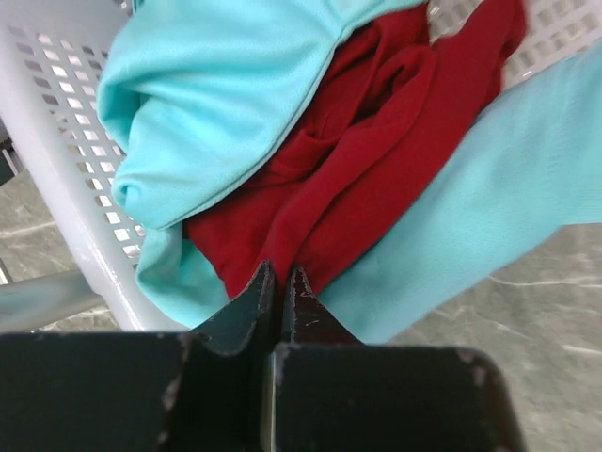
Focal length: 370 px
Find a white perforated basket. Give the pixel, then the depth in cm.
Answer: (x=65, y=169), 18.6cm
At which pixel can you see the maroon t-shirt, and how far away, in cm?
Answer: (x=375, y=141), 15.5cm
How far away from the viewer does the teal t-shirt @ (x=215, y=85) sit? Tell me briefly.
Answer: Looks like 17.7cm.
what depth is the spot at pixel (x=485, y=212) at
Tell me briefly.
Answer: About 14.5cm.
